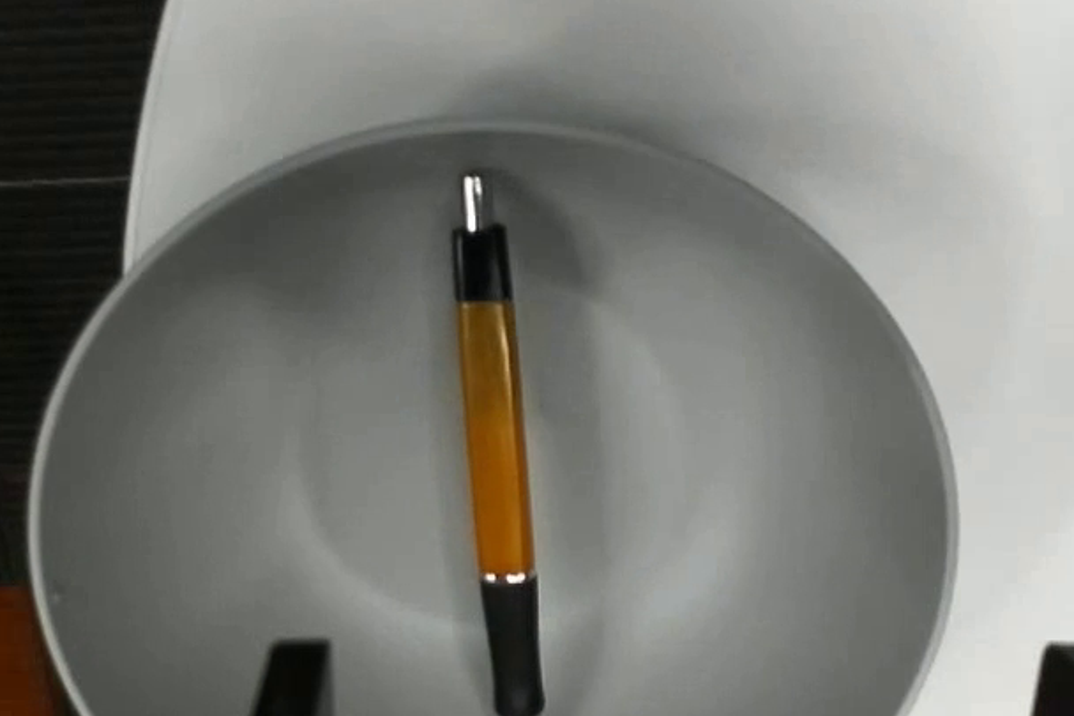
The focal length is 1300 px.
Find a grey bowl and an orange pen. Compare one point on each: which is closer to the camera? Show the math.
Grey bowl: at (248, 472), depth ≈ 28.4 cm
Orange pen: at (483, 246), depth ≈ 25.3 cm
Depths: 25.3 < 28.4
Closer: orange pen
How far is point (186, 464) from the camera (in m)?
0.27
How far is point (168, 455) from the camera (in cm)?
26.4
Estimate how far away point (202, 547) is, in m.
0.28
